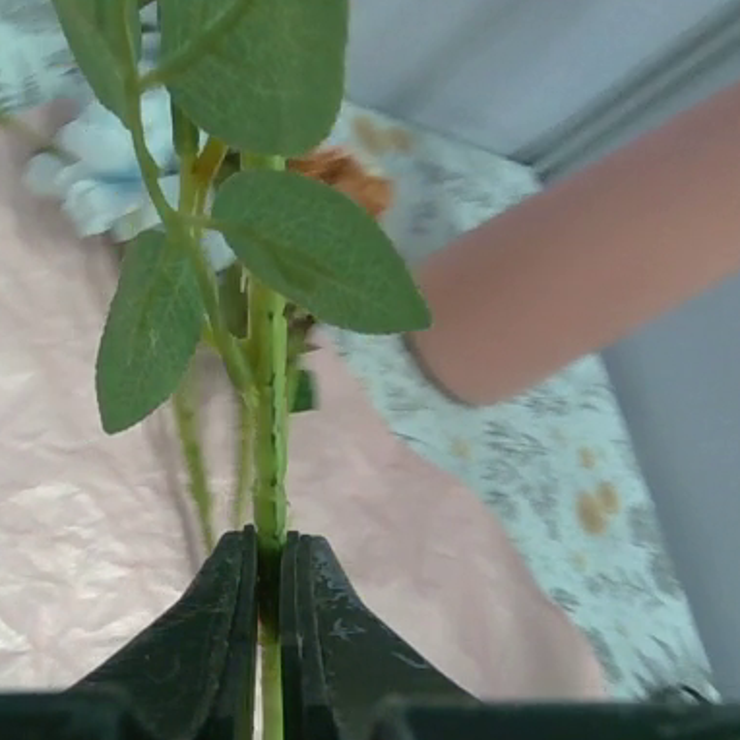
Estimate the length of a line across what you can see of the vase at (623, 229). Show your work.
Actual size ≈ 9.9 cm
Edge pixels: (588, 167), (668, 309)
Size in pixels = √((668 - 588)² + (309 - 167)²) = 163 px
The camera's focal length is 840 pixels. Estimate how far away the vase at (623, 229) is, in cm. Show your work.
Depth = focal length · actual size / size in pixels = 840 · 9.9 / 163 = 51.0 cm
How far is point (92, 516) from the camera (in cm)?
39.0
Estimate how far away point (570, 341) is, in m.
0.544
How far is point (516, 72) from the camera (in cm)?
71.5
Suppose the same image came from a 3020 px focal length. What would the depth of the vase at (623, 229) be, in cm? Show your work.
Depth = focal length · actual size / size in pixels = 3020 · 9.9 / 163 = 183.4 cm
